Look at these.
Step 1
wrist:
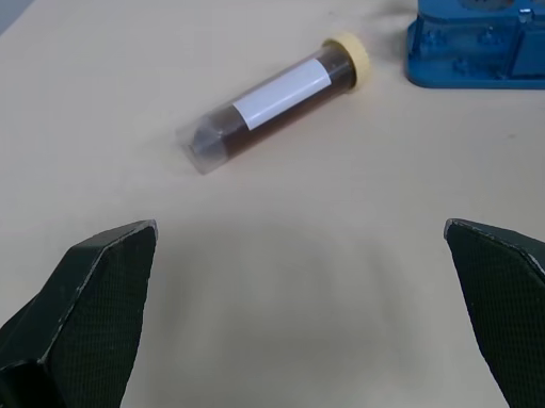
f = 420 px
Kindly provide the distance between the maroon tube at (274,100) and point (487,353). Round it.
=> That's roughly 0.17 m.
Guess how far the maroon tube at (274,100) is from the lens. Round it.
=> It's roughly 0.23 m from the lens.
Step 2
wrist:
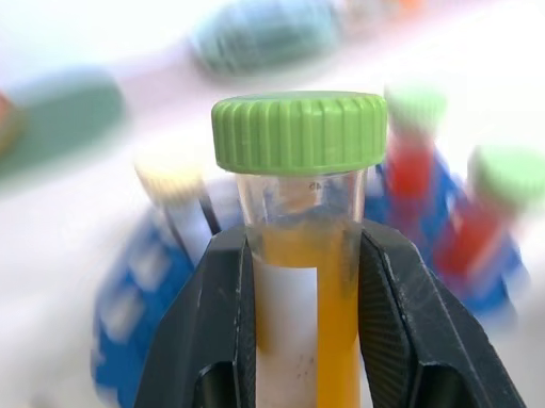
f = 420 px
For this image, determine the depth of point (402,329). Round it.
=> Somewhere near 0.06 m.
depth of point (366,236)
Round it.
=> 0.09 m.
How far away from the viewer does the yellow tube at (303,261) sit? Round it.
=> 0.08 m, roughly.
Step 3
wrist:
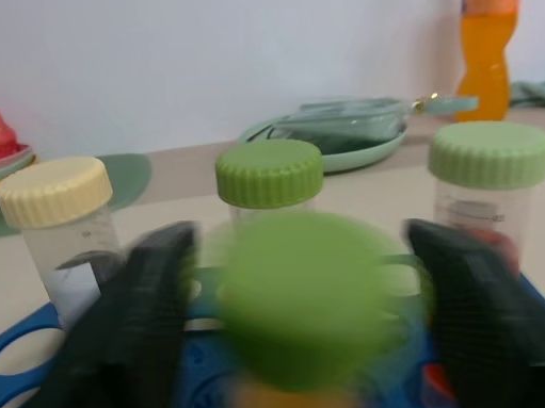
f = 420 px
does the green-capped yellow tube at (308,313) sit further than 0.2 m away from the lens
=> Nope.
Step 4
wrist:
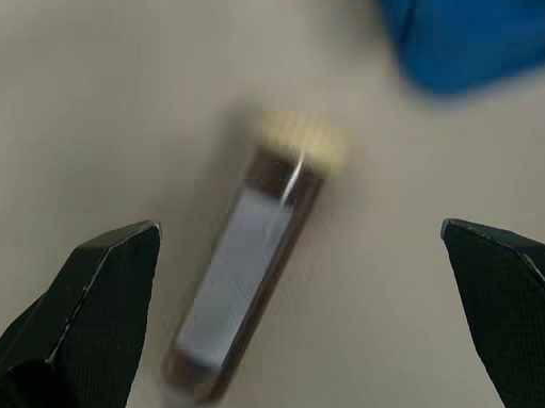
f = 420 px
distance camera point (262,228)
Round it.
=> I'd say 0.14 m.
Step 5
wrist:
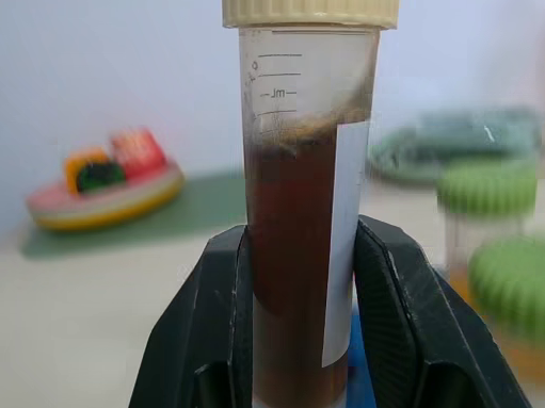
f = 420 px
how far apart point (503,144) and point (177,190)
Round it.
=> The distance is about 0.39 m.
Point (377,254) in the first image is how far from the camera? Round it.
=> Looks like 0.18 m.
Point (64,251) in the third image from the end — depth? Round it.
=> Its depth is about 0.14 m.
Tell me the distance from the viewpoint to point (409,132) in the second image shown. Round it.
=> Depth: 0.23 m.
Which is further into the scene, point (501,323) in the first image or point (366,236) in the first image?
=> Point (366,236) in the first image is farther.
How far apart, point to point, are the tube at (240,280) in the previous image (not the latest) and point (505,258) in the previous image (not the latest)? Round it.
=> About 0.08 m apart.
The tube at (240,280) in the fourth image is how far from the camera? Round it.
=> Estimated at 0.14 m.
